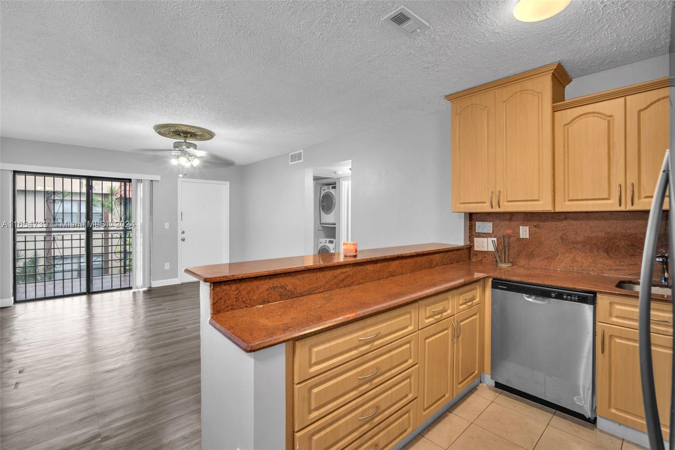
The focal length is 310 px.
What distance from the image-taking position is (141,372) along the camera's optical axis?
259 centimetres

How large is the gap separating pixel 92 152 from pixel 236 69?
4.04m

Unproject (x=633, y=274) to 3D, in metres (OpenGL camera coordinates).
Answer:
(2.12, -0.35, -2.23)

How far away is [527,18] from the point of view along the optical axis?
1.74 metres

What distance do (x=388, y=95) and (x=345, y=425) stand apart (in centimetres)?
259

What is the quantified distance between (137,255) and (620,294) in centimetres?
621

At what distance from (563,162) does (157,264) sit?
236 inches

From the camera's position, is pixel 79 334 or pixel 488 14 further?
pixel 79 334

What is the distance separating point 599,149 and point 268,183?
15.8 ft

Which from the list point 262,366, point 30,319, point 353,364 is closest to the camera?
point 262,366

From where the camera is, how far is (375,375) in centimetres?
153

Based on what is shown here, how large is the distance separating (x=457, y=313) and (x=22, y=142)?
5.99 metres

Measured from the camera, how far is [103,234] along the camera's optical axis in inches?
203

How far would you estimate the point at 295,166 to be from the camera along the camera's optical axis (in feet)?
17.0

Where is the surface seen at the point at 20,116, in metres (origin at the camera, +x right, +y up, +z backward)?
(-3.41, 1.17, -3.36)

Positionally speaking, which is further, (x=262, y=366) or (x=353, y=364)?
(x=353, y=364)

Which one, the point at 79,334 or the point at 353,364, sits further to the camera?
the point at 79,334

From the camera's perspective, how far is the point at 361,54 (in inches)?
84.5

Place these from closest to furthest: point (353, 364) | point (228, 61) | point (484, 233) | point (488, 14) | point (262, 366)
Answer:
point (262, 366), point (353, 364), point (488, 14), point (228, 61), point (484, 233)

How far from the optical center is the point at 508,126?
2467 millimetres

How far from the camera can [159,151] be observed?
517cm

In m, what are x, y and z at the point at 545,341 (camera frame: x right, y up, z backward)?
(1.38, -0.77, -2.08)

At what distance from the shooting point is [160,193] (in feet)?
18.4
